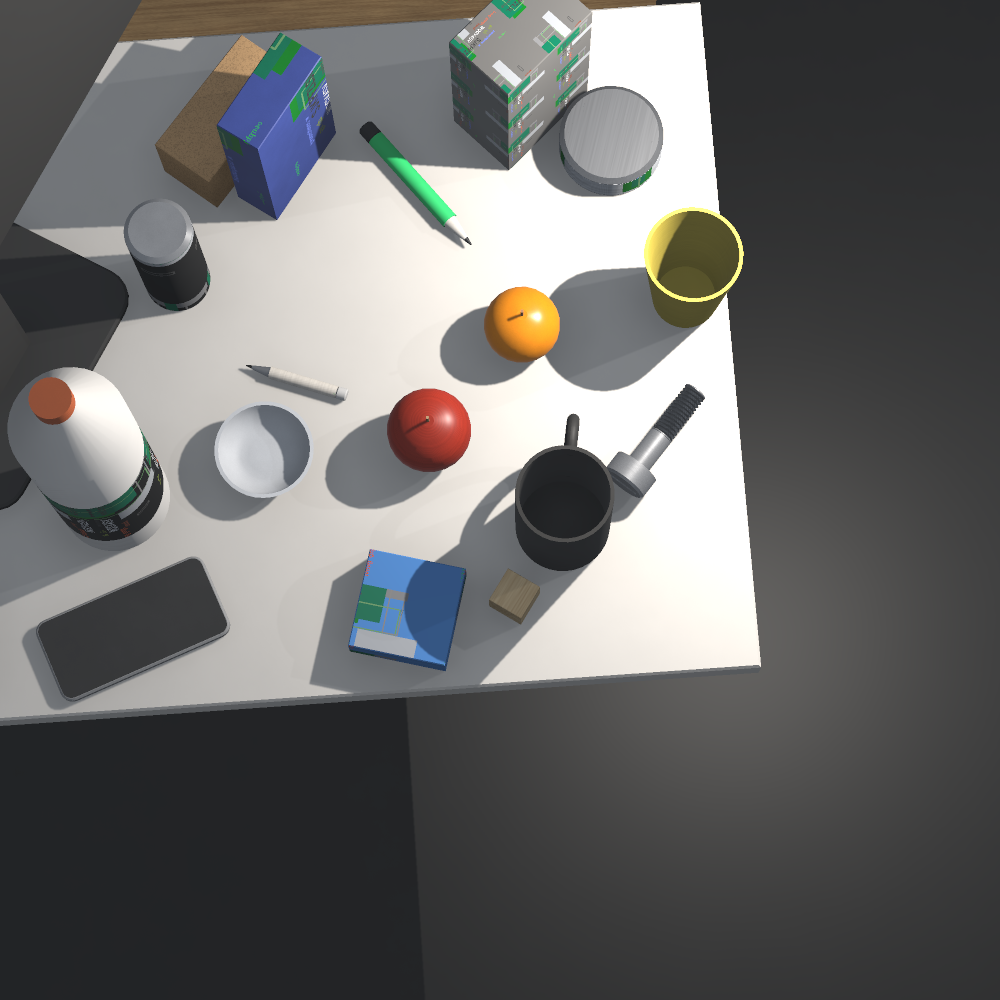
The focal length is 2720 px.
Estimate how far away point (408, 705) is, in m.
3.018
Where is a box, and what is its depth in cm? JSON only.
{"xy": [277, 126], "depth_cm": 208.1}
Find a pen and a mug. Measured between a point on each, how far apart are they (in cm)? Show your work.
Pen: at (302, 382), depth ≈ 219.2 cm
Mug: at (564, 504), depth ≈ 217.4 cm
Gap in the image plane ≈ 23.3 cm
Depth gap = 219.2 - 217.4 = 1.8 cm
Distance = √(gap in the image plane² + depth gap²) = √(23.3² + 1.8²) = 23.4 cm
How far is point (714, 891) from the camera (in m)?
2.971
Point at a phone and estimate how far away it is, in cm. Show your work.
Pixel: (132, 628)
Edges: (49, 665), (216, 592)
Apparent size = √((216 - 49)² + (665 - 592)²) = 182 px
True size ≈ 14.3 cm
Depth = focal length · true size / apparent size = 2720 · 14.3 / 182 = 213.7 cm
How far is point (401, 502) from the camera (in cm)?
218.0
